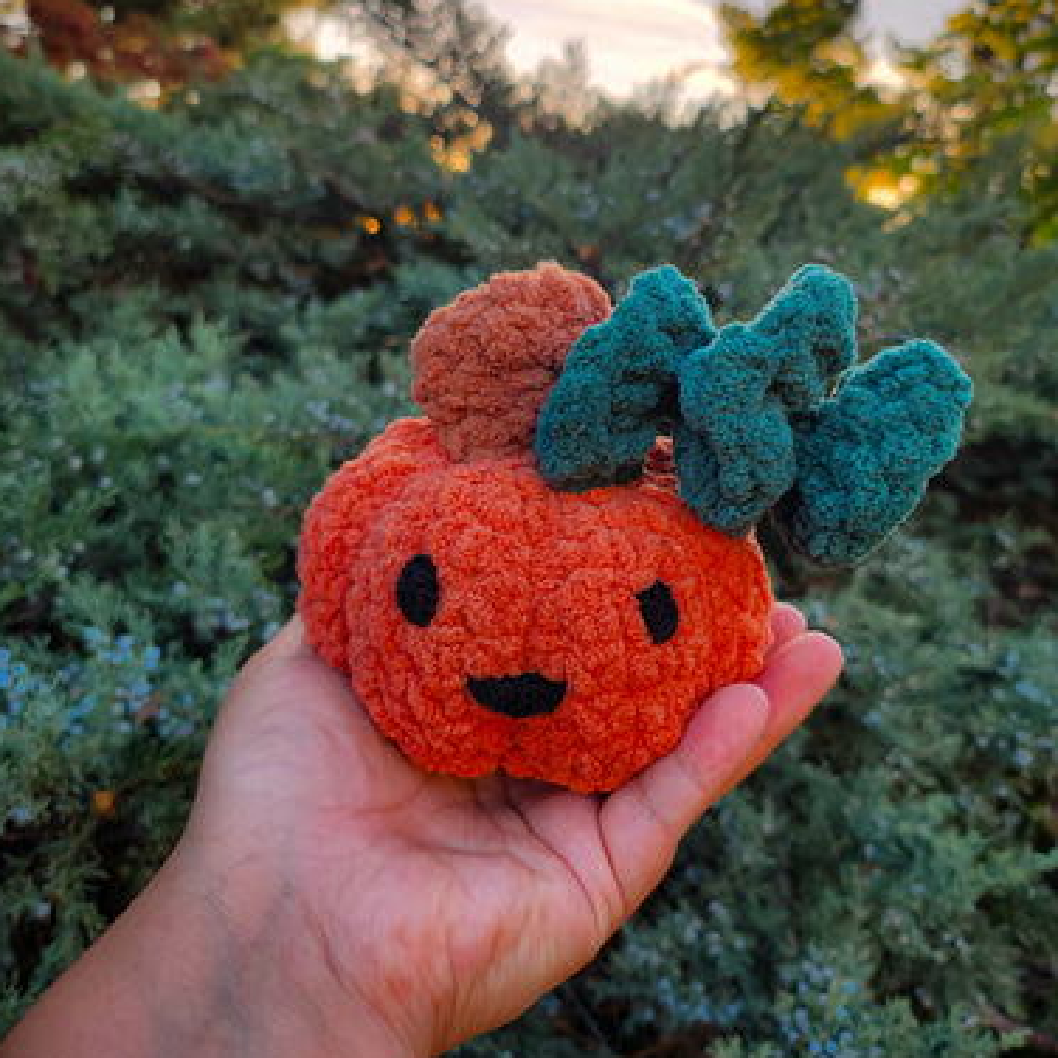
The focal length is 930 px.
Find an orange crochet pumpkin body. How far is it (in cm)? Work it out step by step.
Position in the image: (521, 612)
Endpoints: (302, 561), (758, 662)
Size in pixels = √((758 − 302)² + (662 − 561)²) = 467 px
Real size ≈ 10.0 cm
Depth = focal length × real size ÷ size in pixels = 930 × 10.0 ÷ 467 = 19.9 cm
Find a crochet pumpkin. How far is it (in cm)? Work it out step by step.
Position in the image: (603, 513)
Endpoints: (333, 665), (929, 344)
Size in pixels = √((929 − 333)² + (665 − 344)²) = 677 px
Real size ≈ 14.4 cm
Depth = focal length × real size ÷ size in pixels = 930 × 14.4 ÷ 677 = 19.8 cm
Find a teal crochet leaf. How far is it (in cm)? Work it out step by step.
Position in the image: (761, 398)
Endpoints: (696, 513), (828, 271)
Size in pixels = √((828 − 696)² + (513 − 271)²) = 276 px
Real size ≈ 5.4 cm
Depth = focal length × real size ÷ size in pixels = 930 × 5.4 ÷ 276 = 18.2 cm
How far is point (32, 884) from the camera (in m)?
0.236
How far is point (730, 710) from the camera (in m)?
0.212
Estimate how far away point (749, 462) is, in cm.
18.4
